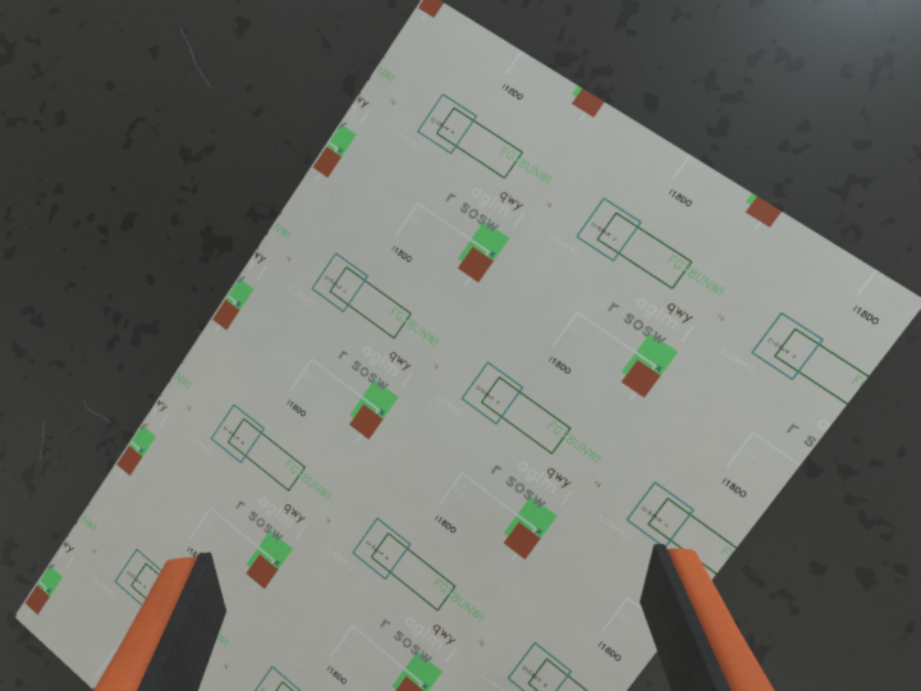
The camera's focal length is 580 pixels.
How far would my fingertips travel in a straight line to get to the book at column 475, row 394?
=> 5.5 cm
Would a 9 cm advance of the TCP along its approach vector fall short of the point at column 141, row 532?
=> no
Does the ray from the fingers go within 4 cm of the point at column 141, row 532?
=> no
